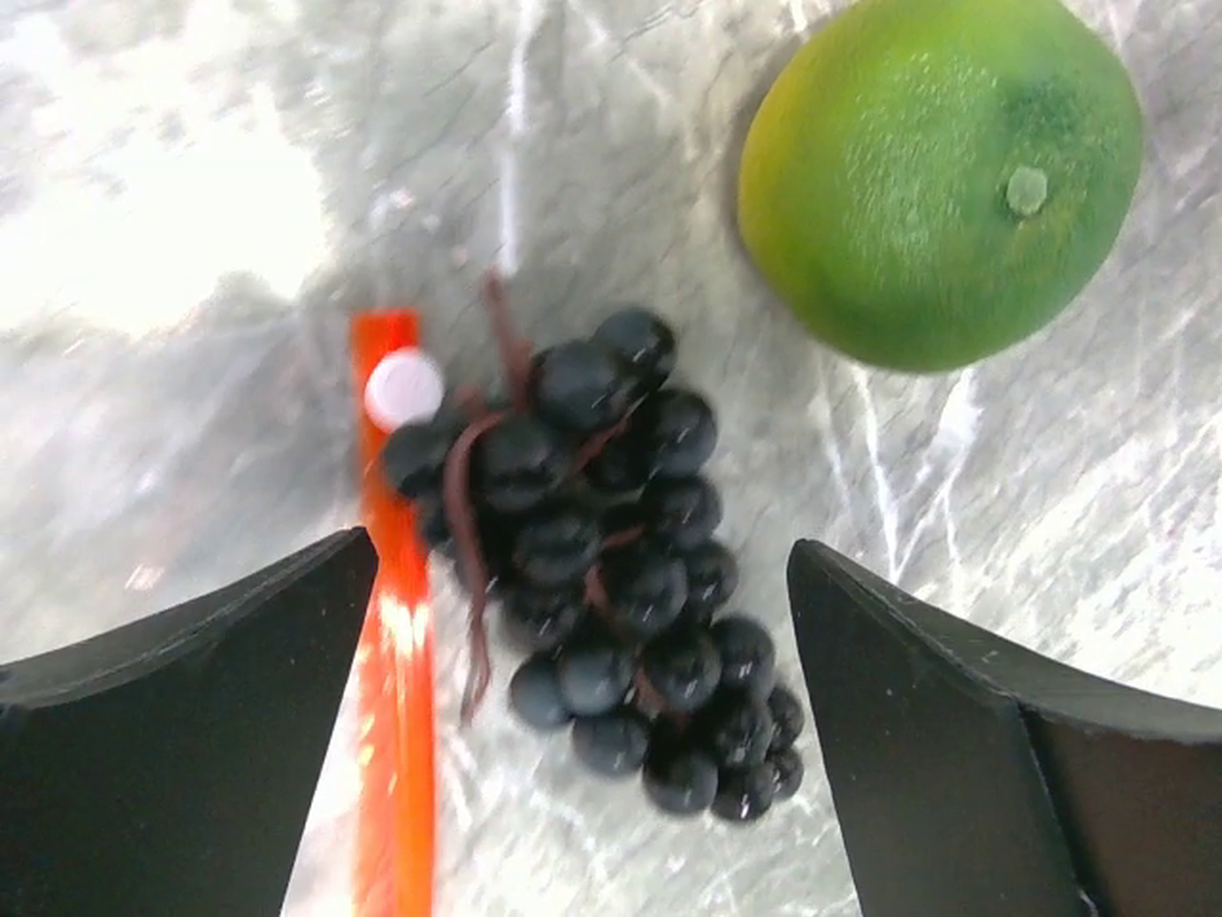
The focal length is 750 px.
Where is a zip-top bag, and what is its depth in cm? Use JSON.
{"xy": [390, 726], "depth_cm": 18.6}
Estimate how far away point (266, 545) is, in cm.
16.7
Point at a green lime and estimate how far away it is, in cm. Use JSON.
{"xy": [936, 174], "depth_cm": 12.4}
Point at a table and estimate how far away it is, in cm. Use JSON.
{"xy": [153, 174], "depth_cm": 13.8}
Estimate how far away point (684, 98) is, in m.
0.160
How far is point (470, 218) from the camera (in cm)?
15.6
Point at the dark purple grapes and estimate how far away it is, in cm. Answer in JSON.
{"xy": [631, 633], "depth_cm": 16.3}
